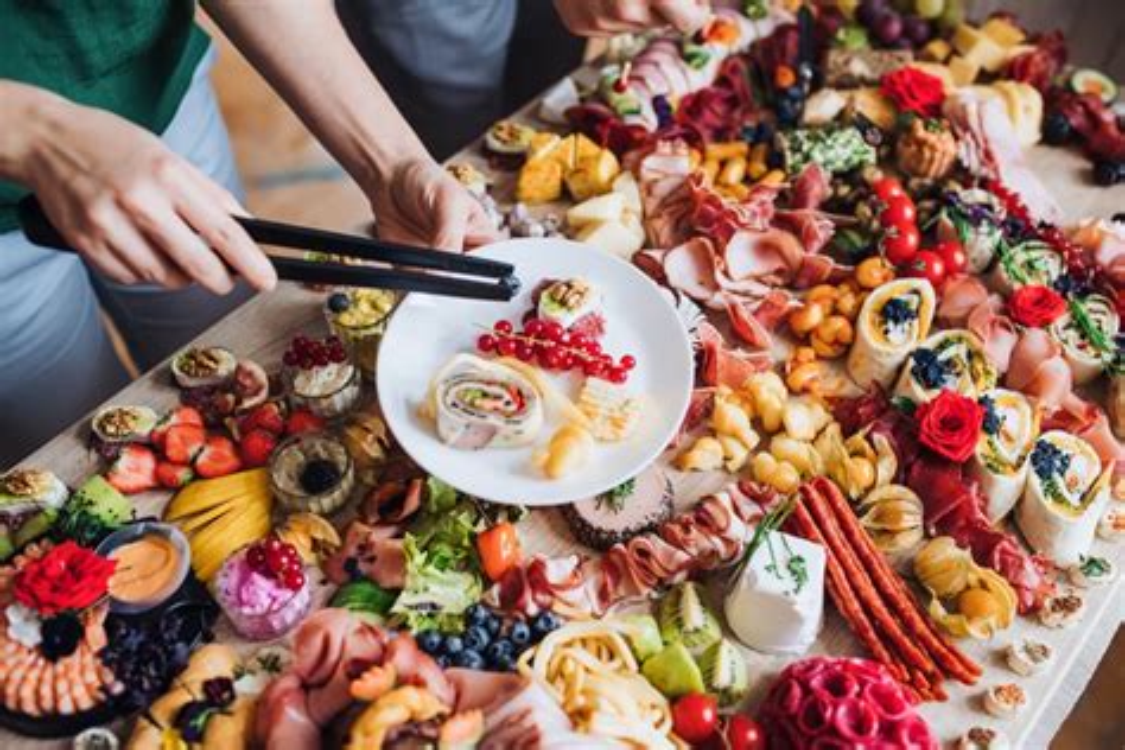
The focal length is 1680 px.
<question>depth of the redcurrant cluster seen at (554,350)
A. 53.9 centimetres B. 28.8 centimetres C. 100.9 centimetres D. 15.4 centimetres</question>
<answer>C.</answer>
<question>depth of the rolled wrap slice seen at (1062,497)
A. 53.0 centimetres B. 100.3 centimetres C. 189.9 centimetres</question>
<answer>B.</answer>
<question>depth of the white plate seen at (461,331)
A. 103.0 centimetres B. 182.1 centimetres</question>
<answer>A.</answer>
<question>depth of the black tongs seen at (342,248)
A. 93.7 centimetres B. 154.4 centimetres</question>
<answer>A.</answer>
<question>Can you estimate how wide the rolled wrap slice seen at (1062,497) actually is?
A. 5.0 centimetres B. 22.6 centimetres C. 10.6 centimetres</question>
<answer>A.</answer>
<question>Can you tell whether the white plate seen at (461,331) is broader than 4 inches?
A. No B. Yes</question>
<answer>B.</answer>
